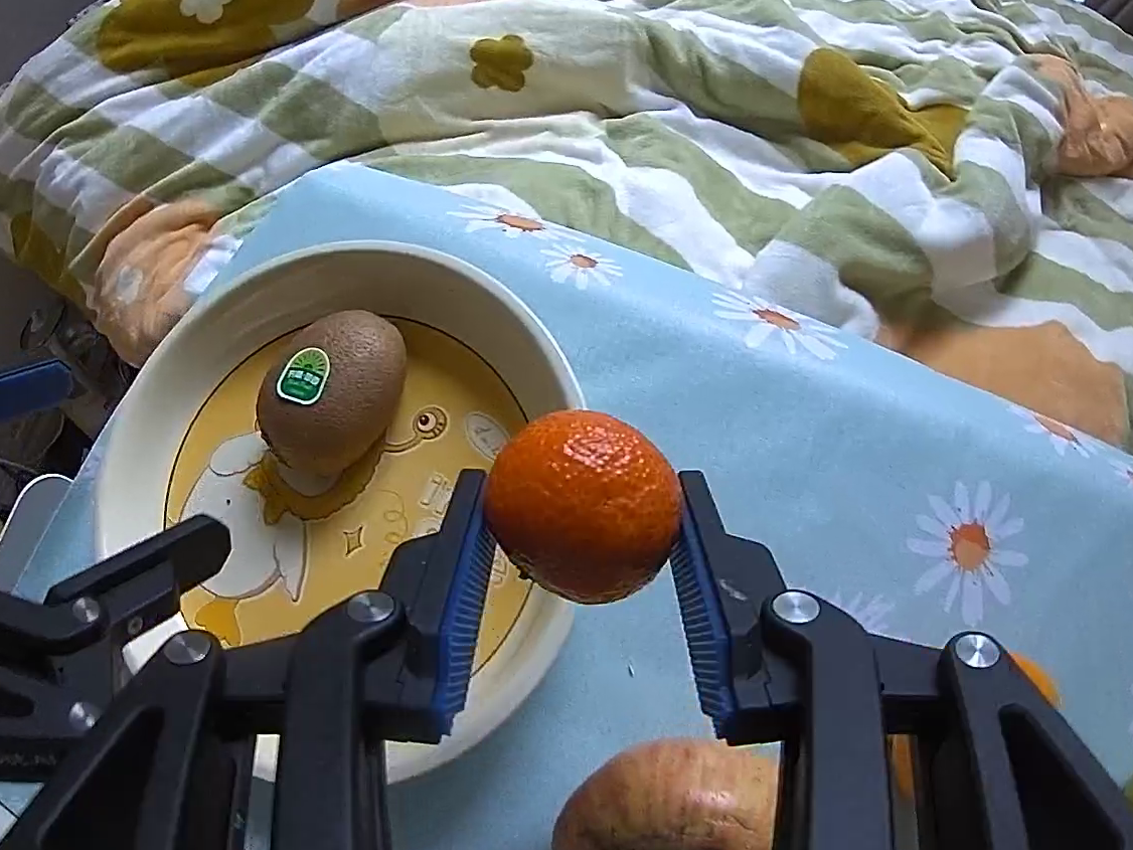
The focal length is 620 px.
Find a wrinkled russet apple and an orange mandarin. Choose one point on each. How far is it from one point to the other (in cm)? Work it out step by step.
Wrinkled russet apple: pixel (666, 846), depth ≈ 10.5 cm
Orange mandarin: pixel (584, 504), depth ≈ 9.5 cm
Offset in the image plane ≈ 9.3 cm
Depth offset = 10.5 - 9.5 = 1.0 cm
Straight-line distance = √(offset in the image plane² + depth offset²) = √(9.3² + 1.0²) = 9.4 cm
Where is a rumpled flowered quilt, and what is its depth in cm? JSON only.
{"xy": [626, 51], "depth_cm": 55.5}
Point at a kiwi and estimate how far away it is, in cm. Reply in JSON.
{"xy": [334, 403], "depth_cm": 19.3}
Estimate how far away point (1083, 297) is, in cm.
42.3
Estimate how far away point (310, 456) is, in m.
0.19
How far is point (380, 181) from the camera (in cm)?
32.0
